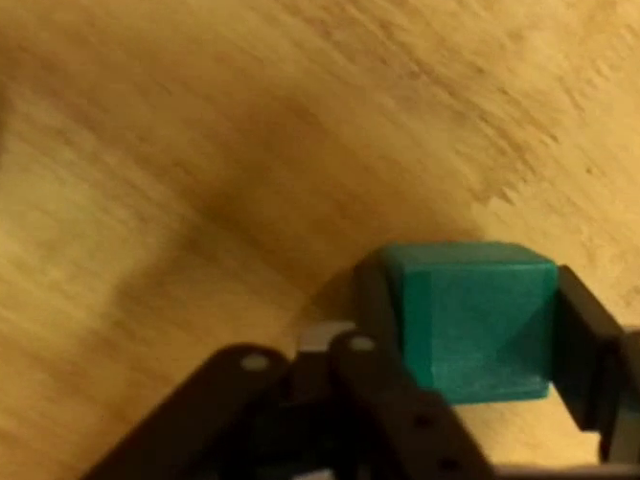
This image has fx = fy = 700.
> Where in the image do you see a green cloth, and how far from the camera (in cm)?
no green cloth visible
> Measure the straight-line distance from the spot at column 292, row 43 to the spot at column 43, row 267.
7.4 centimetres
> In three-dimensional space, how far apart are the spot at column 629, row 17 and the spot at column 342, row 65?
7.5 centimetres
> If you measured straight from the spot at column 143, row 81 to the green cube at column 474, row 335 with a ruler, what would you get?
9.0 centimetres
